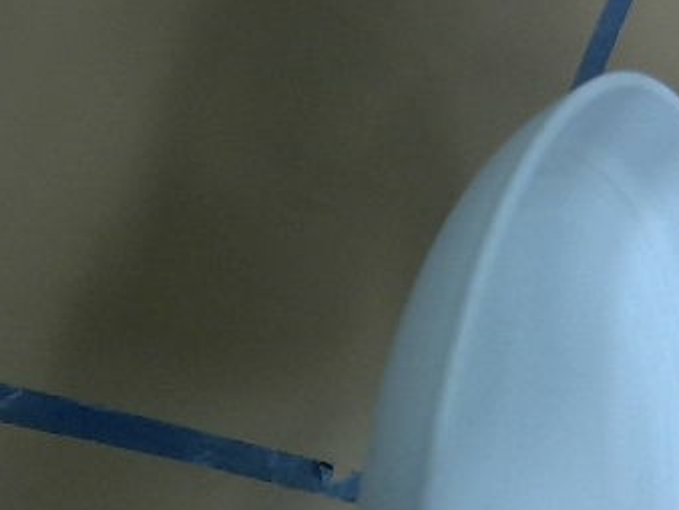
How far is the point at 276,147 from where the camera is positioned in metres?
0.26

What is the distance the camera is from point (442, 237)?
0.17m

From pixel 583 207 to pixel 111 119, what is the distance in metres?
0.12

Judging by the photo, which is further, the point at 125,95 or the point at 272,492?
the point at 272,492

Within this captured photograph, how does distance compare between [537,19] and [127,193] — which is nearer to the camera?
[127,193]

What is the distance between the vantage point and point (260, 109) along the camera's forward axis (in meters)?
0.26

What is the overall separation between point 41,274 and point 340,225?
8.6 centimetres

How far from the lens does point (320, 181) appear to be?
268 millimetres

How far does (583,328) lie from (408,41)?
103 millimetres

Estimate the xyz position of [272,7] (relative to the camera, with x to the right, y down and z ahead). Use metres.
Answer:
(-0.018, -0.068, 0.252)

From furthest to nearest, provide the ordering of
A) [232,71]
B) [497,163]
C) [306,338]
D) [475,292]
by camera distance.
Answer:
[306,338], [232,71], [497,163], [475,292]

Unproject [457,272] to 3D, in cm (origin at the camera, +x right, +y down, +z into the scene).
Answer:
(1.9, 0.3, 15.3)

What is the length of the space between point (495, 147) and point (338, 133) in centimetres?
5.5

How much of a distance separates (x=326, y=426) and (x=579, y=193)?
0.376 ft

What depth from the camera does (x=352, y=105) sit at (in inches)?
10.57

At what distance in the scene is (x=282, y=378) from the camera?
0.901 ft

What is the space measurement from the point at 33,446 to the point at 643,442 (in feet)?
0.51

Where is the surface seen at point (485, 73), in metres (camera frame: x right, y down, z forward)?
(0.044, -0.056, 0.286)

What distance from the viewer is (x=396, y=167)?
0.28 m

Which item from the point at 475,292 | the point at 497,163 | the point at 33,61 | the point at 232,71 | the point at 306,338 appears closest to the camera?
the point at 475,292

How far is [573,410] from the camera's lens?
0.22m

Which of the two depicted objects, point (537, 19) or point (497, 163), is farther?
point (537, 19)

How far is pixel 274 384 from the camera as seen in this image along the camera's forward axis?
27.4 centimetres
